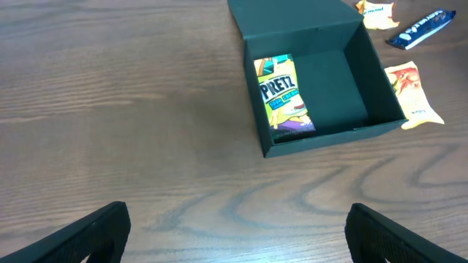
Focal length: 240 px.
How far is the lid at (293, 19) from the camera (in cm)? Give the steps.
True span ~ 20.9 cm
Opposite edges: (235, 19), (362, 19)
Apparent span = 362 - 235 = 127 px
Distance from the camera = focal length * true span / apparent span = 240 * 20.9 / 127 = 39.5 cm
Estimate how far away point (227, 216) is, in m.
0.369
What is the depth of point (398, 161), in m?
0.392
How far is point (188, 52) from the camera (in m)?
0.459
